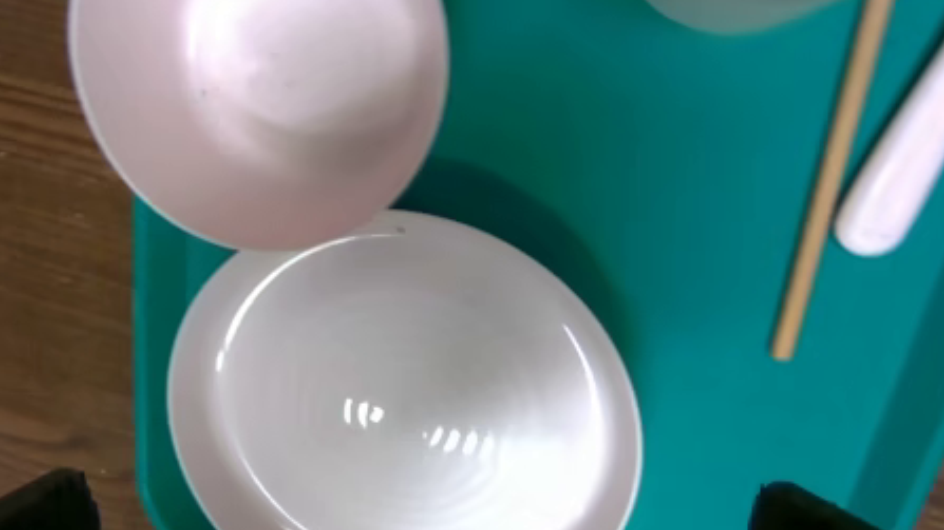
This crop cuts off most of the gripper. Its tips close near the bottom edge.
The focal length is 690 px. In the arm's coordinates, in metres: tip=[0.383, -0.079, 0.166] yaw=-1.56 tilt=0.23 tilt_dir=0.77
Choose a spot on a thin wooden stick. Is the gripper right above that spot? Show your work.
Thin wooden stick: at (879, 1)
Where the gripper would land: (493, 241)
Error right in the picture: about 0.113 m
Error up in the picture: about 0.079 m
Picture right, in the arm's axes = (cos(yaw), sin(yaw)) = (cos(-1.56), sin(-1.56)) = (0.011, -1.000)
Picture up, in the arm's axes = (-sin(yaw), cos(yaw)) = (1.000, 0.011)
Move = error right * picture right + error up * picture up = 0.113 * (0.011, -1.000) + 0.079 * (1.000, 0.011) = (0.080, -0.112) m
Goal = tip + move = (0.383, -0.079) + (0.080, -0.112) = (0.463, -0.191) m
Length of the move = sqrt(0.080^2 + (-0.112)^2) = 0.138 m
Lined up (within 0.02 m)? 0.138 >= 0.02, so no
